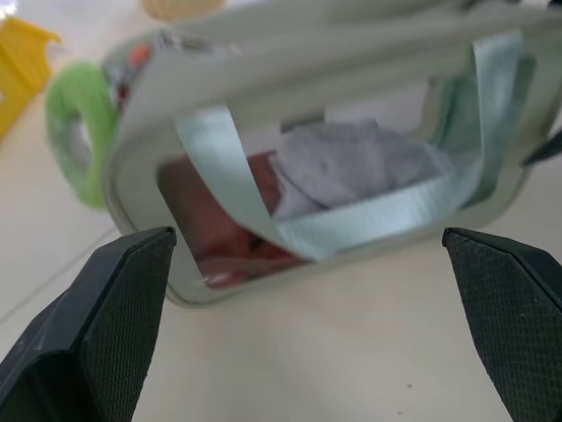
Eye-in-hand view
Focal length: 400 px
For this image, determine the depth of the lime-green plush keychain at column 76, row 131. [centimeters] 19.9 cm
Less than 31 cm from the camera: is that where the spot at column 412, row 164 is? yes
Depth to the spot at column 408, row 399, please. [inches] 8.9 in
